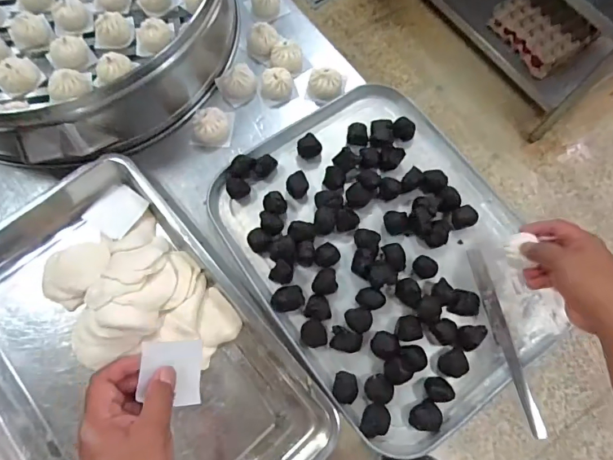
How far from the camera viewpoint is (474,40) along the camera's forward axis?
66.52 inches

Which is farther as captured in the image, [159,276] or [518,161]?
[518,161]

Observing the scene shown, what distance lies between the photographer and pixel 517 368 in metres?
0.522

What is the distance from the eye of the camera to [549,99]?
56.22 inches

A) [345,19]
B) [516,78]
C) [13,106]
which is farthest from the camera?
[345,19]

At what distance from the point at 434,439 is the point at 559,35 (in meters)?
1.470

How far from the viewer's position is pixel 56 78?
593 millimetres

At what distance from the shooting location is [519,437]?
4.153 ft

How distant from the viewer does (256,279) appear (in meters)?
0.564

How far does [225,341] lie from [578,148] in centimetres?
168.5

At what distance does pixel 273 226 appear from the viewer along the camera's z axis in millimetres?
567

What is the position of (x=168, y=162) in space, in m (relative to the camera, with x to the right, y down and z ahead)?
(-0.209, -0.103, 0.617)

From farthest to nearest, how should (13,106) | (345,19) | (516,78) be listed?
(345,19)
(516,78)
(13,106)

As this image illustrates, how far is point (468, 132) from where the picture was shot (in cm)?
153.2

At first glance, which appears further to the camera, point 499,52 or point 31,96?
point 499,52

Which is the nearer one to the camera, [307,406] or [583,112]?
[307,406]

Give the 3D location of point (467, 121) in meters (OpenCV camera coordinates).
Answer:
(0.612, -0.413, 1.556)

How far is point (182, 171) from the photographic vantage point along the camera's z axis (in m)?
0.617

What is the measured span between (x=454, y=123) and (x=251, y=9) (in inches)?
41.73

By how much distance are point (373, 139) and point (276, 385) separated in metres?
0.372

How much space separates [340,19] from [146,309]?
1631mm

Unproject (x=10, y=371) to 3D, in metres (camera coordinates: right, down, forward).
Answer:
(-0.381, 0.181, 0.523)

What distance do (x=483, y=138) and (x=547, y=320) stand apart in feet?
3.863
